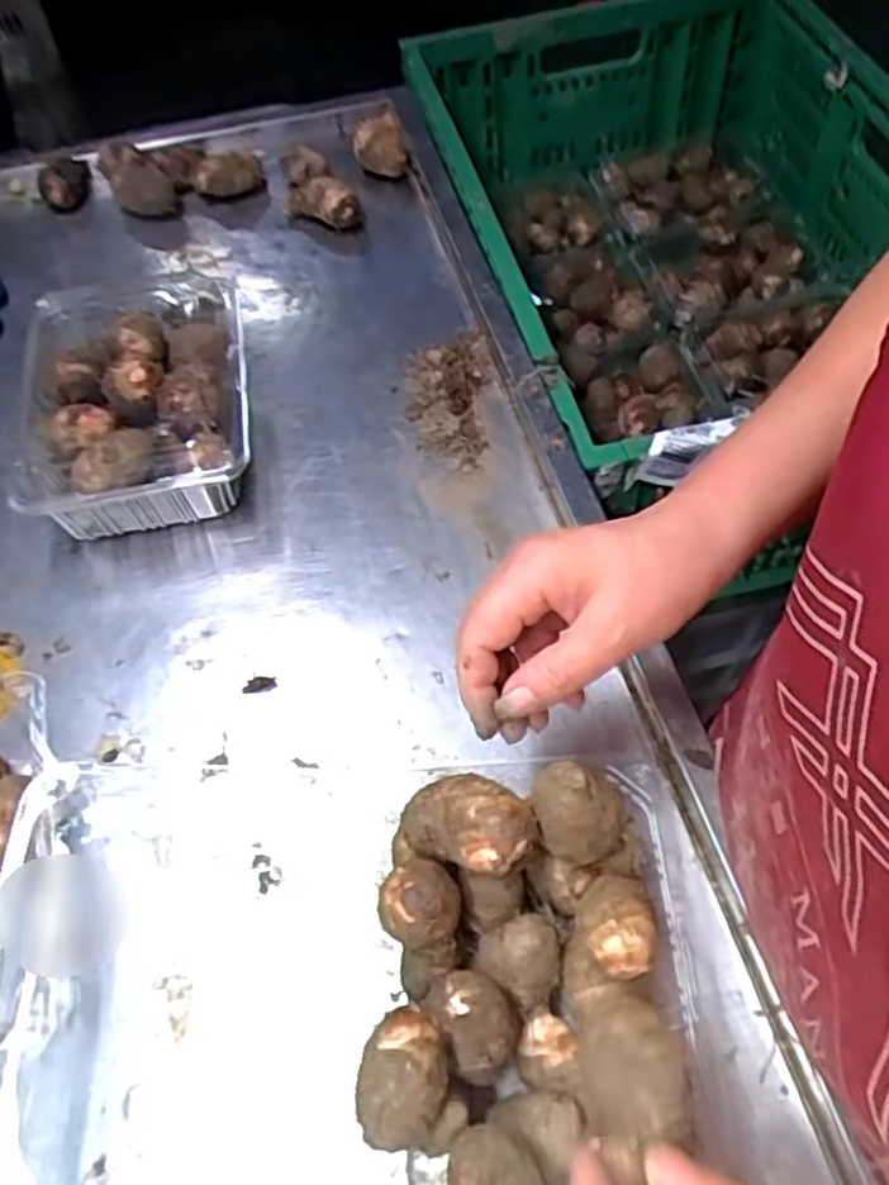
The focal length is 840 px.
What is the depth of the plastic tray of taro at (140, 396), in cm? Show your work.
Edges: (132, 285), (130, 533)
True span ≈ 15.5 cm
Span in pixels = √((132 − 130)² + (533 − 285)²) = 248 px
Distance from the camera = focal length × true span ÷ span in pixels = 840 × 15.5 ÷ 248 = 52.5 cm
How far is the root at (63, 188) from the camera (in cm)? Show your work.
Edges: (63, 156), (63, 214)
True span ≈ 4.7 cm
Span in pixels = 214 − 156 = 58 px
Distance from the camera = focal length × true span ÷ span in pixels = 840 × 4.7 ÷ 58 = 68.1 cm
